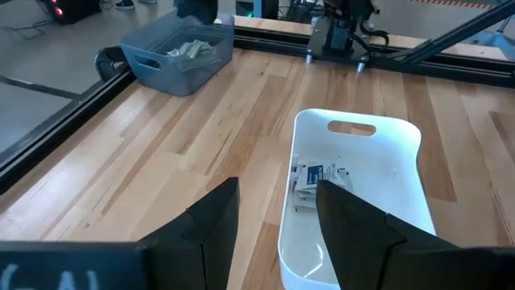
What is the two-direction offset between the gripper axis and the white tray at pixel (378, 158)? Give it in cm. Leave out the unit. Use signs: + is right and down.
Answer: (14.1, 7.0)
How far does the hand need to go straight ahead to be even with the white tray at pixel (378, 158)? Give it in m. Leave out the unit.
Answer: 0.210
